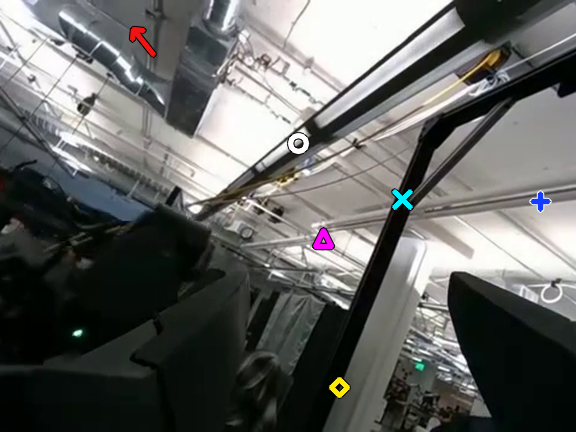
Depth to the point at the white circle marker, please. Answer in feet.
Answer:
7.7 feet
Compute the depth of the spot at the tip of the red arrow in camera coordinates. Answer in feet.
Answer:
11.1 feet
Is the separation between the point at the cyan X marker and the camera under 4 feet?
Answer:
yes
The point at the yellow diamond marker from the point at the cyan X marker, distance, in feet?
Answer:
1.3 feet
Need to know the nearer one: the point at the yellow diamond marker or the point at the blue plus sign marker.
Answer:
the point at the yellow diamond marker
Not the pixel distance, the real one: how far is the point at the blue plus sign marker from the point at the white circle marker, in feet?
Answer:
5.9 feet
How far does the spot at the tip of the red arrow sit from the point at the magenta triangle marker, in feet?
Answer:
10.3 feet
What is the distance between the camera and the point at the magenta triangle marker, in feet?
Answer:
17.0 feet
